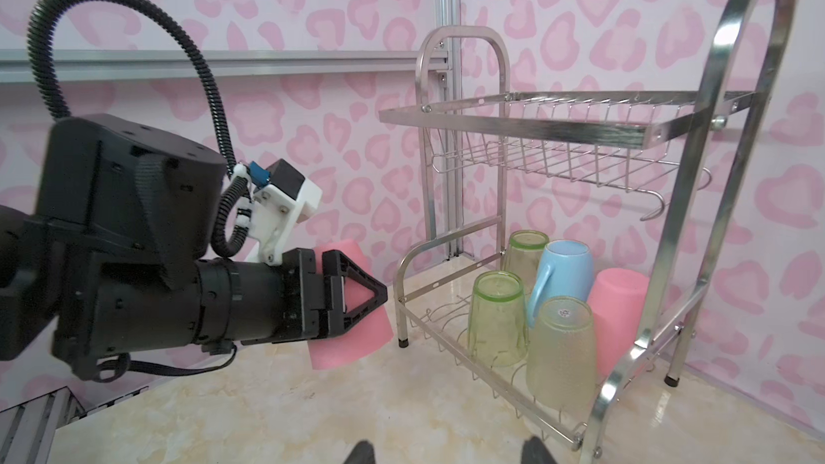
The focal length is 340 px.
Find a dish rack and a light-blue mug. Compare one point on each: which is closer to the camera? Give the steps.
Dish rack: pixel (602, 139), depth: about 20.3 cm
Light-blue mug: pixel (565, 270), depth: about 43.7 cm
Comparison: 20.3 < 43.7
Closer: dish rack
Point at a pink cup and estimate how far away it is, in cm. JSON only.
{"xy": [342, 349], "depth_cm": 29.9}
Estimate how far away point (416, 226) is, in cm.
80.1
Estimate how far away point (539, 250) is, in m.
0.503
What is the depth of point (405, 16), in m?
0.625
